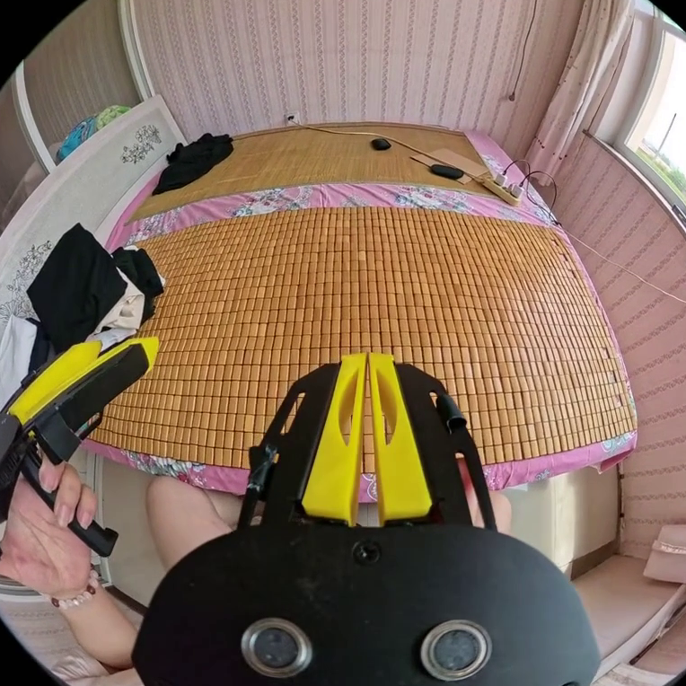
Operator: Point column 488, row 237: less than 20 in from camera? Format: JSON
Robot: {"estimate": false}
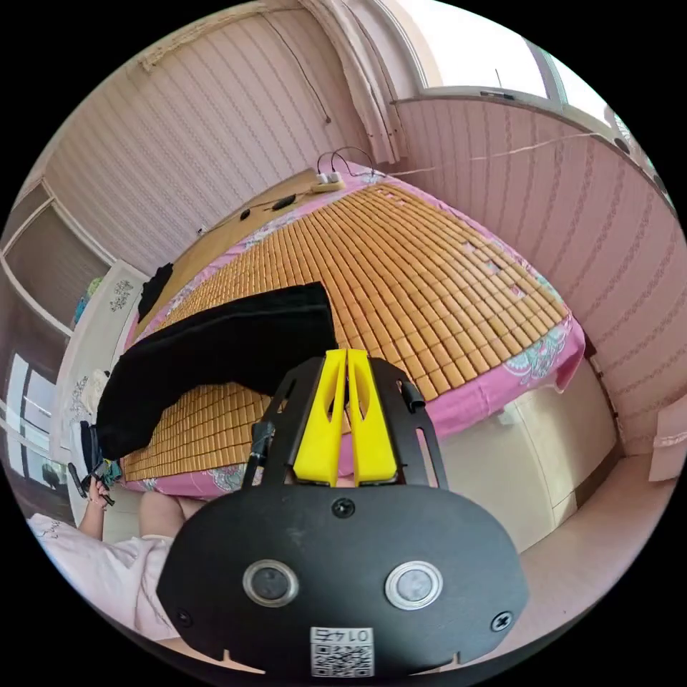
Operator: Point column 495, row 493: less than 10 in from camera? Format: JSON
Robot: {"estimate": false}
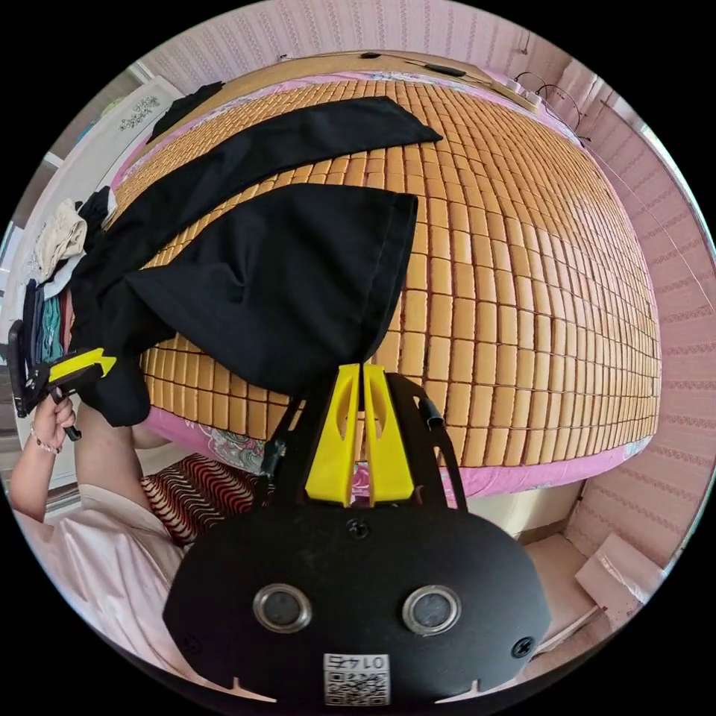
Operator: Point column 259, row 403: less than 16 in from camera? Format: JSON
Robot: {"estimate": true}
